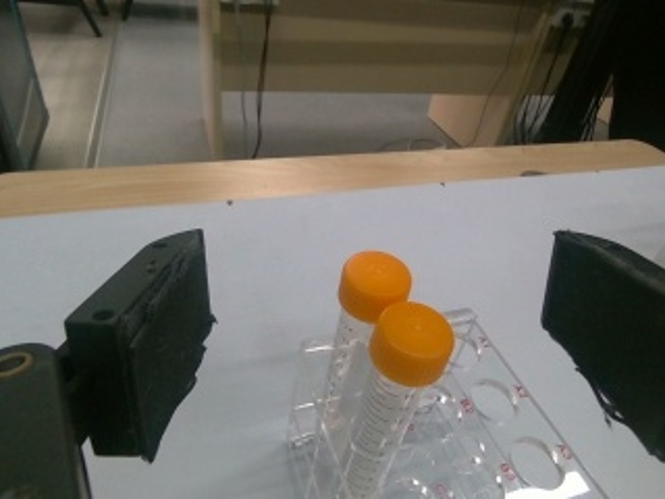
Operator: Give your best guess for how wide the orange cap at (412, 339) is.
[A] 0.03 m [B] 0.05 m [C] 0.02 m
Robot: C
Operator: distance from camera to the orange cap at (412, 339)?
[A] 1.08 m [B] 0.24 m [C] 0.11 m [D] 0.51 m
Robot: C
